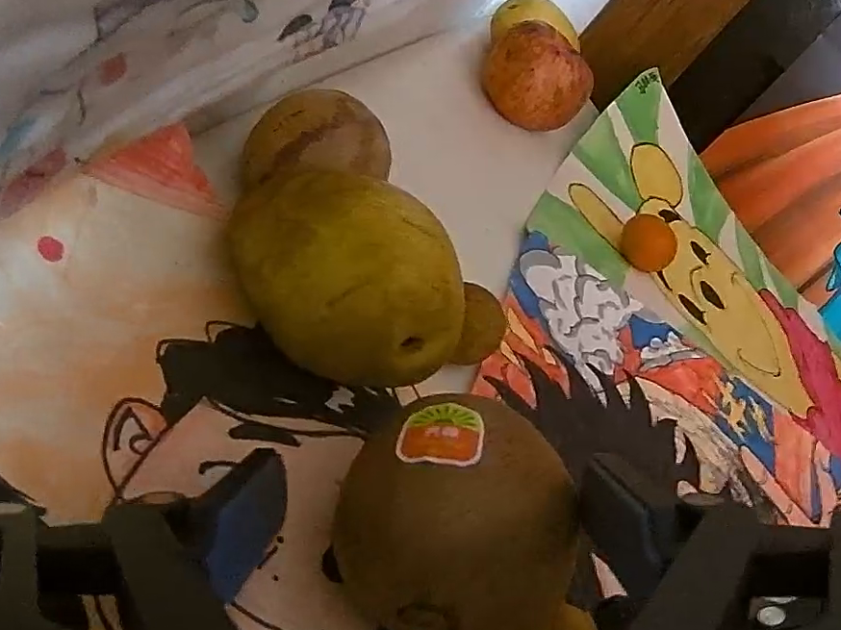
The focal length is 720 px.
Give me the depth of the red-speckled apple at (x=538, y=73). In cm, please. Roughly 38 cm.
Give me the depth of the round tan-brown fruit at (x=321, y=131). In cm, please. Roughly 21 cm.
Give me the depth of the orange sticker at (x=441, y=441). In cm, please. Roughly 14 cm.
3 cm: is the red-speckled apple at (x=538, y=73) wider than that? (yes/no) Yes.
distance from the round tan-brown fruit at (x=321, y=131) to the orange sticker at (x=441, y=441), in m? Around 0.11 m.
